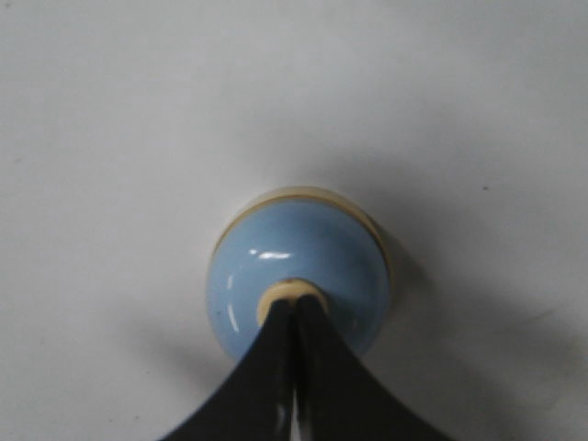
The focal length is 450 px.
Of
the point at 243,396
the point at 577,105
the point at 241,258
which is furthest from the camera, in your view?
the point at 577,105

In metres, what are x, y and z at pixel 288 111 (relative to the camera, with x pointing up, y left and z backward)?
(0.034, 0.001, -0.155)

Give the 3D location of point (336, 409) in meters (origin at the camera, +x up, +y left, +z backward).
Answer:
(-0.030, -0.007, -0.068)

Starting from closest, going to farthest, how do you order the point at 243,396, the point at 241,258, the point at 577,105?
the point at 243,396, the point at 241,258, the point at 577,105

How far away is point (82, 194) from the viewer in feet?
0.533

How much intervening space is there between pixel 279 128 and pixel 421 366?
0.100m

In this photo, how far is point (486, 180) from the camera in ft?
0.508

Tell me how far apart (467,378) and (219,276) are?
0.334 feet

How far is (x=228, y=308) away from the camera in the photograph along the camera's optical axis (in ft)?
0.419

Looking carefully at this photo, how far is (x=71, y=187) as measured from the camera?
162mm

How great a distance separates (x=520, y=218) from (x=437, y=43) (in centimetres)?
6.5

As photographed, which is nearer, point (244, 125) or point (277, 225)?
point (277, 225)

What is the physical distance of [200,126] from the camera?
157 millimetres

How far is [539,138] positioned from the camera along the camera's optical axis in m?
0.152

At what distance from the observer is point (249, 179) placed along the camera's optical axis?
0.159m

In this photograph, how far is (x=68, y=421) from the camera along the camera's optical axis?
0.176 meters

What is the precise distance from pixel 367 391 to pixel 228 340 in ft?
0.215

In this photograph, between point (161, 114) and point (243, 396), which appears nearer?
point (243, 396)

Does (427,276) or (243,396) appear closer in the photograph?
(243,396)

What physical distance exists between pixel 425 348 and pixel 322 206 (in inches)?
2.82

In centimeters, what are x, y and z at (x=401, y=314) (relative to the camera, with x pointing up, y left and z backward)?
(-3.8, -4.0, -16.4)

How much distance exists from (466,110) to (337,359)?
10.4 cm

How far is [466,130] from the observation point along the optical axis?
0.153 m
